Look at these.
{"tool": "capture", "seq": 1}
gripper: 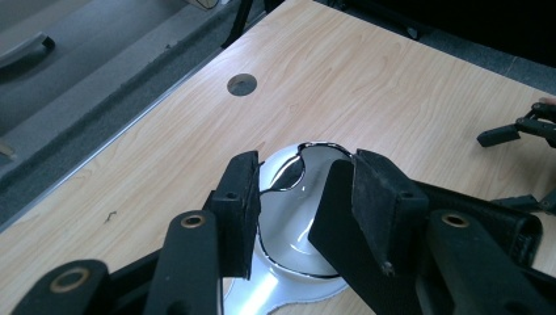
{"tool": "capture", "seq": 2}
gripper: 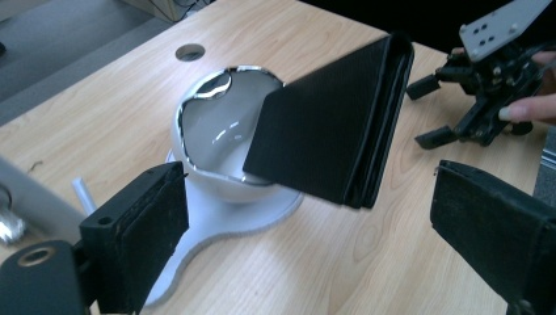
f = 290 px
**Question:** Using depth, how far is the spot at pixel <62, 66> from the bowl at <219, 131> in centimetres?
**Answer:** 145.8cm

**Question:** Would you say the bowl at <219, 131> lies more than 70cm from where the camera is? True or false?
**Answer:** False

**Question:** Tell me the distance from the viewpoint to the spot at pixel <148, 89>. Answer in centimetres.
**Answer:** 42.1cm

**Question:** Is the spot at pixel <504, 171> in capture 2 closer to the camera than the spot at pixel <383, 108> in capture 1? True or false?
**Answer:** True

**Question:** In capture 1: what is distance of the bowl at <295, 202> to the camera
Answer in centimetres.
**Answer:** 33.7cm

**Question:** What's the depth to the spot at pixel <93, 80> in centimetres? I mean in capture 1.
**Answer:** 133.3cm

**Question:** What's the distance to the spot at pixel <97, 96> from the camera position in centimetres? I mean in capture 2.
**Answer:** 41.3cm

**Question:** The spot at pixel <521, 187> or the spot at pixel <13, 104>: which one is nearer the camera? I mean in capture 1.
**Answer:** The spot at pixel <521, 187>

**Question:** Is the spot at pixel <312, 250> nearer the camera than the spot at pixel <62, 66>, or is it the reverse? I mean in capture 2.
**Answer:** The spot at pixel <312, 250>

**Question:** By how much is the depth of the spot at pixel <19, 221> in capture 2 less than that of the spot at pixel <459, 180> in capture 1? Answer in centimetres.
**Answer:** 22.9cm

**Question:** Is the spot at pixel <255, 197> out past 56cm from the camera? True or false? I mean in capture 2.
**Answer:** False

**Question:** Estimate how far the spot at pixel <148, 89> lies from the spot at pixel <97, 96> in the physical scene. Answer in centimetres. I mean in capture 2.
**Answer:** 7.3cm

